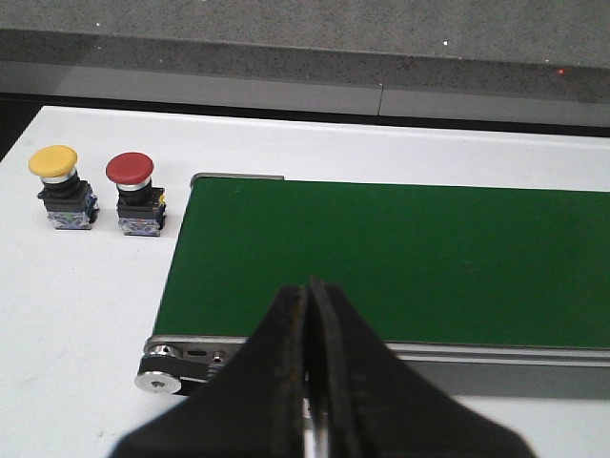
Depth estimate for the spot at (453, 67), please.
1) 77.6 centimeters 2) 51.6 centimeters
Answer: 2
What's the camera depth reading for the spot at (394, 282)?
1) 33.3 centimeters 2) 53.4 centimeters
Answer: 1
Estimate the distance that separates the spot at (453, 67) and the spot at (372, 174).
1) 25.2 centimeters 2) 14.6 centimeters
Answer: 2
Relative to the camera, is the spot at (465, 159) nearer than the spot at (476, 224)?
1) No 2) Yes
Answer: 1
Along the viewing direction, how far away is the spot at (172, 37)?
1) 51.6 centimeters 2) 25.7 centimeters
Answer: 1
